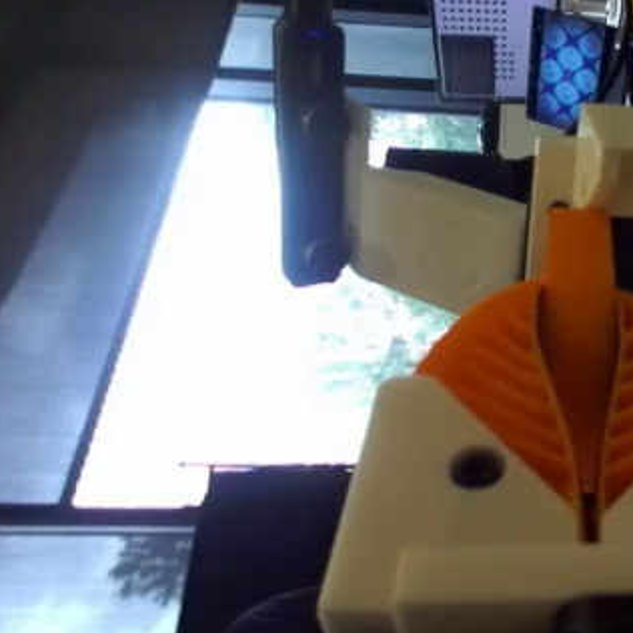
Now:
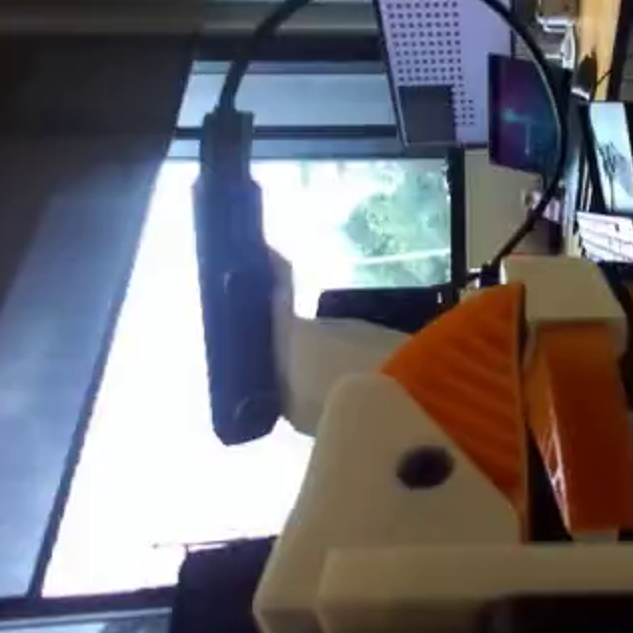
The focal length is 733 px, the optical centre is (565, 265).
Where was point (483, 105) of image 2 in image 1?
[524, 59]
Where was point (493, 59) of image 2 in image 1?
[538, 12]
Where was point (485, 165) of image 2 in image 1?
[521, 120]
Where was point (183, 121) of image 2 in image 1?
[225, 61]
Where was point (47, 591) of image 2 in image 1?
[77, 501]
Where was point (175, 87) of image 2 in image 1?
[219, 27]
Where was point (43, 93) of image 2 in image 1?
[91, 24]
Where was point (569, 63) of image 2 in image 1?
[614, 21]
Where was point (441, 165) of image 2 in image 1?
[476, 122]
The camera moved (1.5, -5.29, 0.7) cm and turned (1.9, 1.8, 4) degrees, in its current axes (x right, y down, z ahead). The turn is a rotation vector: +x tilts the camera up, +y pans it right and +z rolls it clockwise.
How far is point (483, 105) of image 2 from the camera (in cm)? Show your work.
Match in image 1: (524, 59)
Lens distortion: small
Corrected for the turn = (524, 59) rotated by (-1.9, -1.8, -4) degrees = (488, 89)
Parallax in y = 89 - 105 = -16 px
Pixels from centre = 89 - 265 = -176 px
Depth = (focal length · move down - pixels from centre · move ahead) / parallax = (733 · (-5.29) - (-176) · 0.7) / (-16) = (-3877.57 - (-123.2)) / (-16) = -3754.37 / (-16) = 234.6 cm
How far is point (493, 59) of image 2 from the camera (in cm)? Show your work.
Match in image 1: (538, 12)
Lens distortion: small
Corrected for the turn = (538, 12) rotated by (-1.9, -1.8, -4) degrees = (499, 42)
Parallax in y = 42 - 59 = -17 px
Pixels from centre = 42 - 265 = -223 px
Depth = (focal length · move down - pixels from centre · move ahead) / parallax = (733 · (-5.29) - (-223) · 0.7) / (-17) = (-3877.57 - (-156.1)) / (-17) = -3721.47 / (-17) = 218.9 cm
